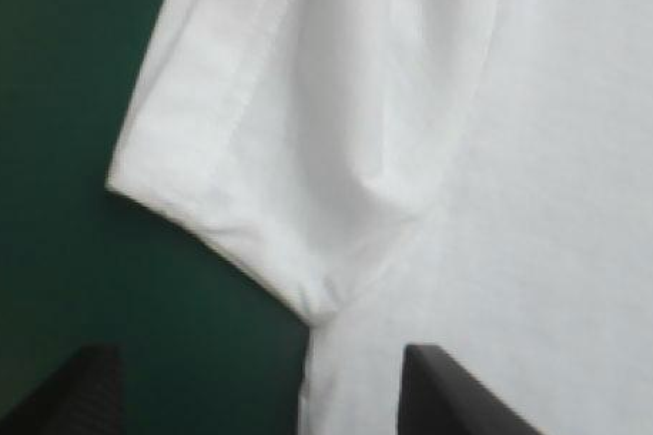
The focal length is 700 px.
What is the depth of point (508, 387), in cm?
16.5
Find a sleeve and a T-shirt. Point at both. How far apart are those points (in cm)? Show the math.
Sleeve: at (294, 123), depth ≈ 17.6 cm
T-shirt: at (432, 114), depth ≈ 17.5 cm
Offset in the image plane ≈ 3.4 cm
Depth offset = 17.6 − 17.5 = 0.1 cm
Straight-line distance = √(offset in the image plane² + depth offset²) = √(3.4² + 0.1²) = 3.4 cm
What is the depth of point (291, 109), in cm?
17.7
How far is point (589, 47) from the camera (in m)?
0.179
